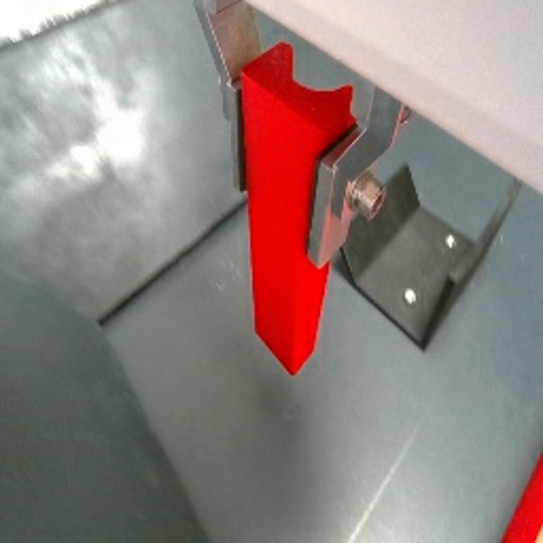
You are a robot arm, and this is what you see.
Measure the straight-line distance from the surface at (170, 242) to the surface at (454, 168). Roughly is fine. Spell it out.
Answer:
thirty-five centimetres
Say how far the surface at (471, 348) is from the surface at (92, 204). Roughly is fine. Spell it out.
Answer:
thirty-seven centimetres
What distance is the surface at (170, 242) from the camera at? Roughly is fine. Spell it out.
Answer:
thirty-five centimetres
